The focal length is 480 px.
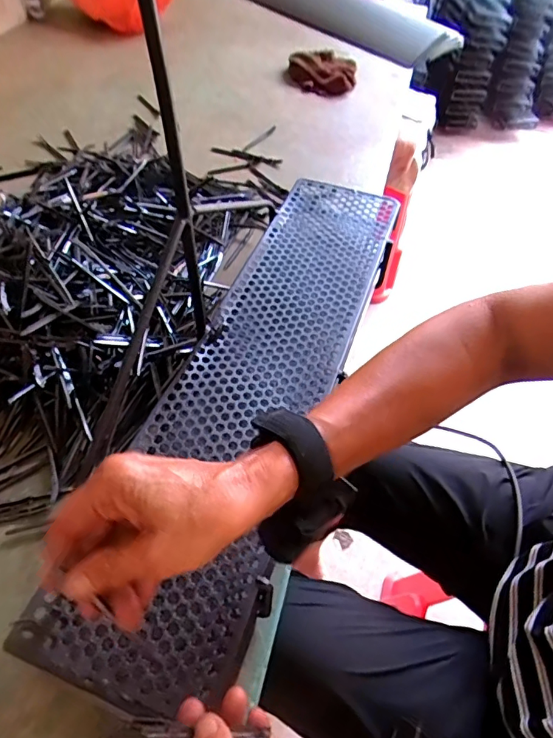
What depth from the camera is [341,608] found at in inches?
18.98

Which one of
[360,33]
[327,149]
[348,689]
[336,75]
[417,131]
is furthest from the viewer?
[360,33]

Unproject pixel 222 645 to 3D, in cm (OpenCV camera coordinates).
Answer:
(-3.7, 18.6, 32.3)

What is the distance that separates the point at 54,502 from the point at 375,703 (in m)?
0.339

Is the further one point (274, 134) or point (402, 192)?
point (402, 192)

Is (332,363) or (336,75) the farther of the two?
(336,75)

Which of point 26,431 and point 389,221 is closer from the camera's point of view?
point 26,431

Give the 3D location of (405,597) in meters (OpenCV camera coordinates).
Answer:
(0.223, 0.395, 0.832)

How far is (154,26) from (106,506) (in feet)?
0.896

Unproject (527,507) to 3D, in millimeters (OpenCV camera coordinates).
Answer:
(262, 144, 500)

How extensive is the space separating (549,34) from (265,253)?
5.869ft

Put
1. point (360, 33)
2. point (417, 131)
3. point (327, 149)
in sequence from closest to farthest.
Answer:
point (327, 149), point (417, 131), point (360, 33)

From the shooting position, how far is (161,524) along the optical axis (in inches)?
9.71

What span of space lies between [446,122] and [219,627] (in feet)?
5.880

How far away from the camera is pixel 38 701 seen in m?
0.368

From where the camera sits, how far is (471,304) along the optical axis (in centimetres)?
33.9

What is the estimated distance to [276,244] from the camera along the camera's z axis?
568 mm

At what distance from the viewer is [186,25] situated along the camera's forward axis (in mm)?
995

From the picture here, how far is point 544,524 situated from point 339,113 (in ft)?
2.482

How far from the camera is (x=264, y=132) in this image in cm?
81.9

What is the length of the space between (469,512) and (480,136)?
1694mm

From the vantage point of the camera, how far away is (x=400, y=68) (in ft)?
2.910

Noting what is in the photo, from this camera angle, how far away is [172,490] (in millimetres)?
250
